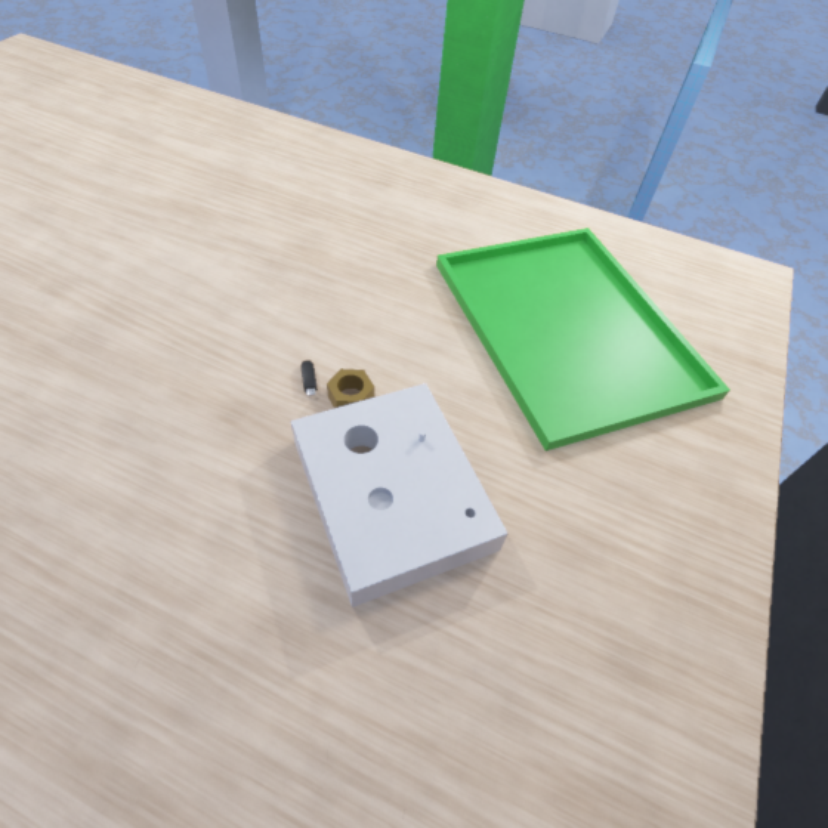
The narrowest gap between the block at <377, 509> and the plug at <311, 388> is 4.2 centimetres.
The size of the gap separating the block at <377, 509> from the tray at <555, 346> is 8.4 centimetres.
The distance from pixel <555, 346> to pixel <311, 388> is 25.6 centimetres.
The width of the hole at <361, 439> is 2.9 centimetres.
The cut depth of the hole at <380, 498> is 0.8 centimetres.
